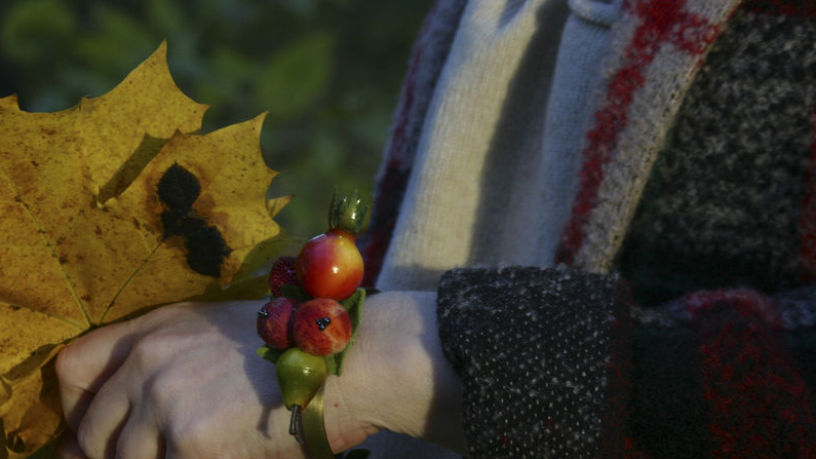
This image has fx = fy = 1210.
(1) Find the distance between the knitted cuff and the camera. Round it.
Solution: 46 centimetres.
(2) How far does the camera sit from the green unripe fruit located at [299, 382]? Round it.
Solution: 47 centimetres.
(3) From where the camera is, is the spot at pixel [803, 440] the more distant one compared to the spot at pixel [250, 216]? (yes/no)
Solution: No.
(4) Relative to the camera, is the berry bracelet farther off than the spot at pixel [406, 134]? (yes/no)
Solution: No.
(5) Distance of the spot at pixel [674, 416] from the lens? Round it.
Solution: 45 centimetres.
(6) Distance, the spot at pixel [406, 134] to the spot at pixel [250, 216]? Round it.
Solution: 15 centimetres.
